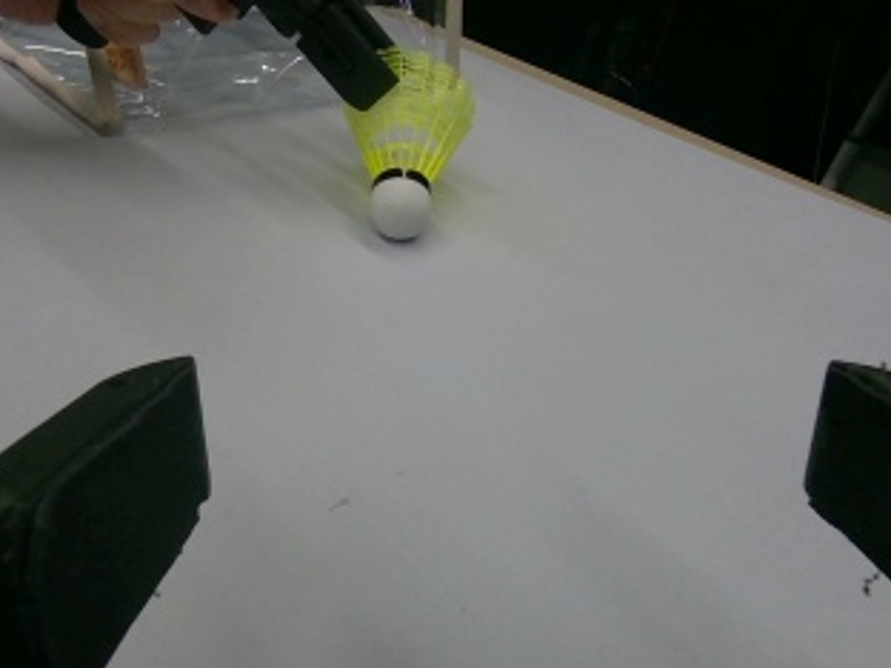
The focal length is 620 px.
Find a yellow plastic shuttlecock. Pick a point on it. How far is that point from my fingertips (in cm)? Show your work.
Where the fingertips would meet: at (502, 378), depth ≈ 11.2 cm
Yellow plastic shuttlecock: at (409, 132), depth ≈ 27.8 cm
Ahead = object depth - fingertip depth = 27.8 - 11.2 = 16.6 cm
Right of the fingertips ≈ -2.8 cm
Down from the fingertips ≈ -10.0 cm
Distance = √(ahead² + right² + down²) = √(16.6² + (-2.8)² + (-10.0)²) = 19.6 cm
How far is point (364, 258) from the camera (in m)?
0.258
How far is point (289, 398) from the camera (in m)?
0.190
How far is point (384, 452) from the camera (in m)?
0.179
